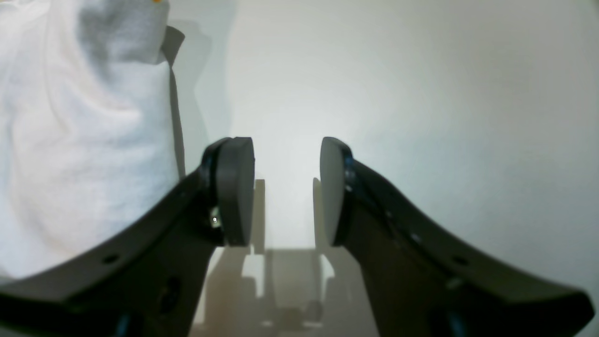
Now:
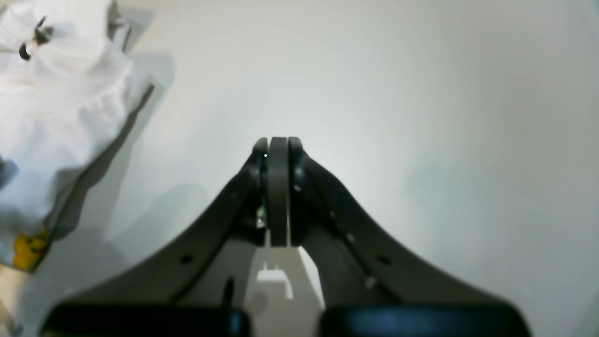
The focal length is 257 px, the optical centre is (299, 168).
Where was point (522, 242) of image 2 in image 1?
[533, 177]
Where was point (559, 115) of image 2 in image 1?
[569, 15]
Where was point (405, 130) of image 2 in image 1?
[377, 64]
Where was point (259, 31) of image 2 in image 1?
out of view
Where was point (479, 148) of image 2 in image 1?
[471, 71]
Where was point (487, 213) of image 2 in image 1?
[487, 149]
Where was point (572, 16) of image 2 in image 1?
out of view
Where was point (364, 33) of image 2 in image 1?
out of view
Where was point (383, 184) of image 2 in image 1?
[357, 133]
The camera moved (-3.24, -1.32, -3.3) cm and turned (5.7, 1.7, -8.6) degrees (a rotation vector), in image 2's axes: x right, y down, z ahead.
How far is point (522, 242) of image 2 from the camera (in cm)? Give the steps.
Match in image 1: (533, 177)
Lens distortion: small
Corrected for the turn = (533, 177) rotated by (-5.7, -1.7, 8.6) degrees = (517, 236)
Shift in y = 236 - 242 = -6 px, too small to triangulate
Depth ≈ 19.2 cm
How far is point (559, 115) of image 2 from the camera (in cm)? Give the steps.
Match in image 1: (569, 15)
Lens distortion: too large to triangulate
Depth ≈ 21.9 cm
